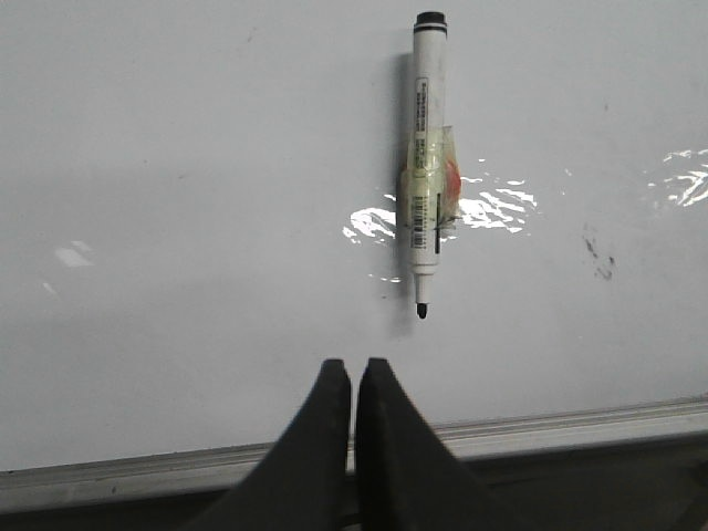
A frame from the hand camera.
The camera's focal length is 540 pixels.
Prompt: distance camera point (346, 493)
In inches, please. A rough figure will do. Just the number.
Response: 4

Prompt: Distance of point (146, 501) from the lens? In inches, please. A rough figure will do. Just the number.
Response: 11

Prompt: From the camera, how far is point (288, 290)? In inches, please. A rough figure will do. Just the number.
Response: 10

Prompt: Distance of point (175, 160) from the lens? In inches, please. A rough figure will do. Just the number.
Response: 10

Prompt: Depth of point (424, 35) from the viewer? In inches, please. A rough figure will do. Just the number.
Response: 10

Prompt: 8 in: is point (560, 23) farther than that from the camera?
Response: Yes.

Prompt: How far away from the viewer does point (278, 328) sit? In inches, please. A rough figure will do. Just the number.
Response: 11

